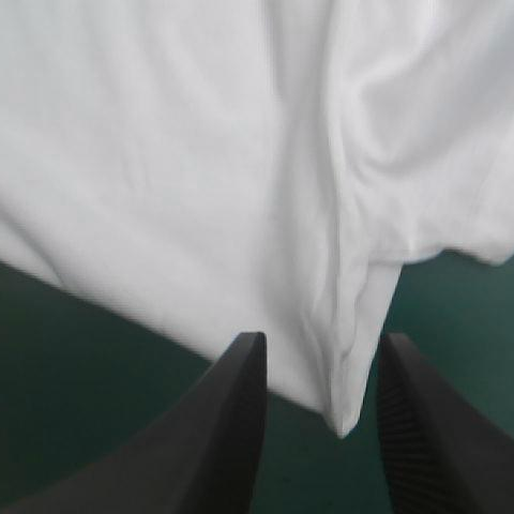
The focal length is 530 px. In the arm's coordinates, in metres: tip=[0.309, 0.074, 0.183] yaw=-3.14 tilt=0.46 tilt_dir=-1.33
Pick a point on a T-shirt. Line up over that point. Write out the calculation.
T-shirt: pixel (217, 170)
Spot straight below the gripper: (342, 333)
Gap right in the picture: about -0.055 m
Gap up in the picture: about 0.065 m
Picture right, in the arm's axes = (cos(yaw), sin(yaw)) = (cos(-3.14), sin(-3.14)) = (-1.000, -0.002)
Picture up, in the arm's axes = (-sin(yaw), cos(yaw)) = (0.002, -1.000)
Move = gap right * picture right + gap up * picture up = -0.055 * (-1.000, -0.002) + 0.065 * (0.002, -1.000) = (0.055, -0.065) m
New position = tip + move = (0.309, 0.074) + (0.055, -0.065) = (0.364, 0.009) m
Distance to move = sqrt(0.055^2 + (-0.065)^2) = 0.085 m
Lined up before the move (within 0.02 m)? 0.085 >= 0.02, so no
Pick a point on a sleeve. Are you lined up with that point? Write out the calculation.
Sleeve: pixel (465, 93)
Spot straight below the gripper: (342, 333)
Gap right in the picture: about 0.045 m
Gap up in the picture: about 0.093 m
Picture right, in the arm's axes = (cos(yaw), sin(yaw)) = (cos(-3.14), sin(-3.14)) = (-1.000, -0.002)
Picture up, in the arm's axes = (-sin(yaw), cos(yaw)) = (0.002, -1.000)
Move = gap right * picture right + gap up * picture up = 0.045 * (-1.000, -0.002) + 0.093 * (0.002, -1.000) = (-0.045, -0.093) m
New position = tip + move = (0.309, 0.074) + (-0.045, -0.093) = (0.264, -0.019) m
Distance to move = sqrt((-0.045)^2 + (-0.093)^2) = 0.103 m
Lined up (within 0.02 m)? 0.103 >= 0.02, so no
